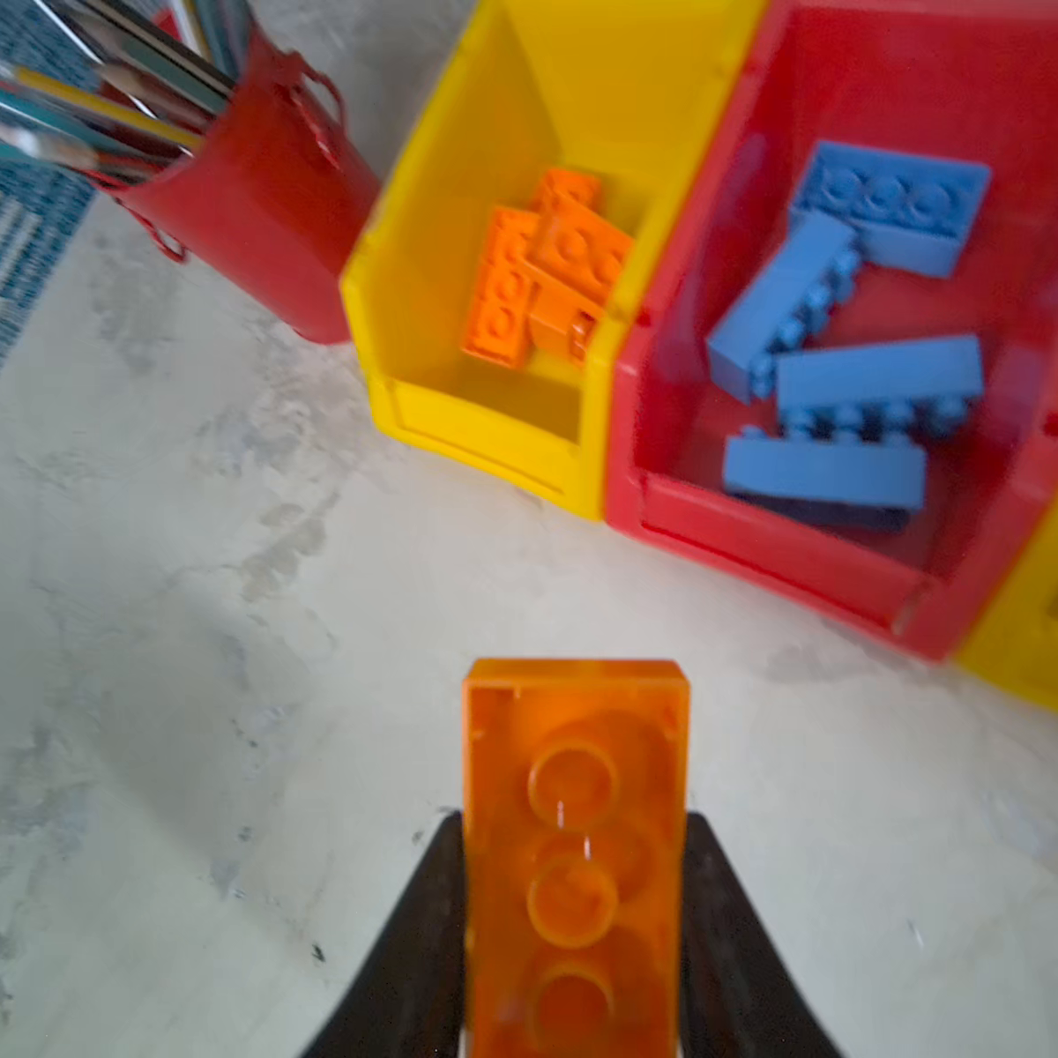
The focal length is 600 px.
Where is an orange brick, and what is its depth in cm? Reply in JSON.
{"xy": [577, 255], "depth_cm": 24.1}
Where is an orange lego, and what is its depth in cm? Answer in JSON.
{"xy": [571, 729], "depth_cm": 8.1}
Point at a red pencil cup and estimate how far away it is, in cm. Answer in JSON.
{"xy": [265, 204], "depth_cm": 25.6}
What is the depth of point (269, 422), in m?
0.340
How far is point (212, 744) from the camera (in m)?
0.301
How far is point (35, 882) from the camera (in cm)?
31.7
